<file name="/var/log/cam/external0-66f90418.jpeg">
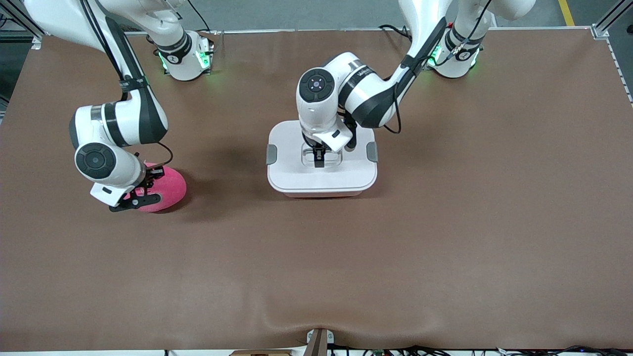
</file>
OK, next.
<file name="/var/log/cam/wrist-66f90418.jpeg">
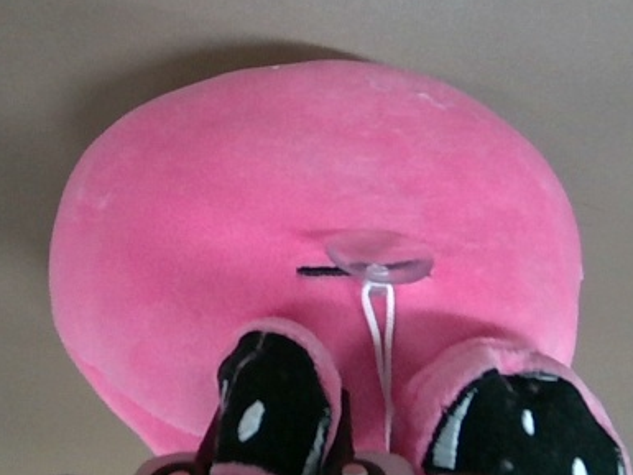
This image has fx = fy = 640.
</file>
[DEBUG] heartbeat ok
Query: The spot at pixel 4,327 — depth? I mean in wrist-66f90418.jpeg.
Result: around 11.4 inches
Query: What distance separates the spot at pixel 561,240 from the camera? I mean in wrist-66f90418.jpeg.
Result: around 10.0 inches
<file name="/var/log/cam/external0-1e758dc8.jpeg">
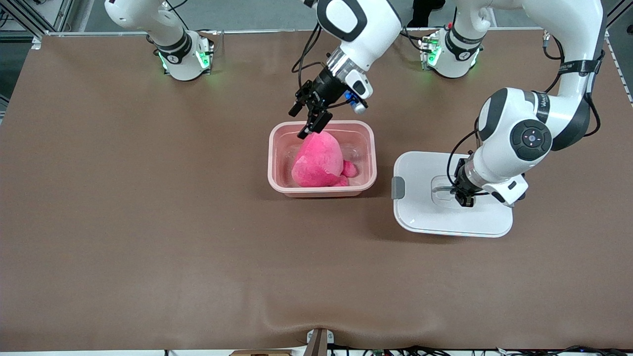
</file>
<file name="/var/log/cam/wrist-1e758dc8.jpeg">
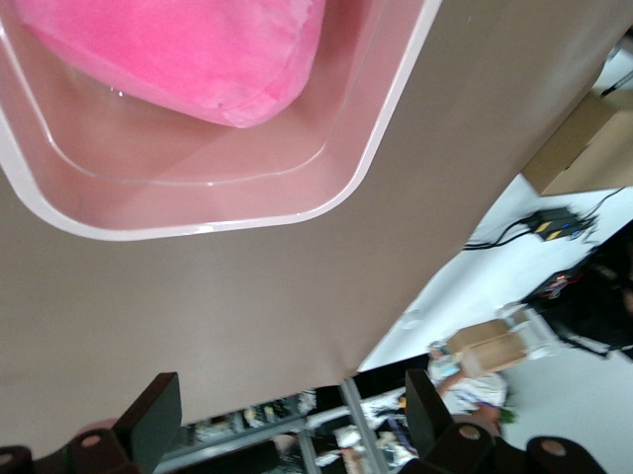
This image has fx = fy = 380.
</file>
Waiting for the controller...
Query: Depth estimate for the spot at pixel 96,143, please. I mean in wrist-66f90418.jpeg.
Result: around 9.0 inches
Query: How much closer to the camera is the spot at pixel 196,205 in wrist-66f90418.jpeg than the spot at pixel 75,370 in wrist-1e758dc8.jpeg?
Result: 18.6 inches
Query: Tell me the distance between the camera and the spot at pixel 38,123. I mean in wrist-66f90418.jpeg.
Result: around 9.8 inches
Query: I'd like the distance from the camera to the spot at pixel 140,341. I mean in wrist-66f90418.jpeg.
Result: around 7.8 inches
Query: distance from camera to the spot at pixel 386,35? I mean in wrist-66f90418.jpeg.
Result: around 10.1 inches
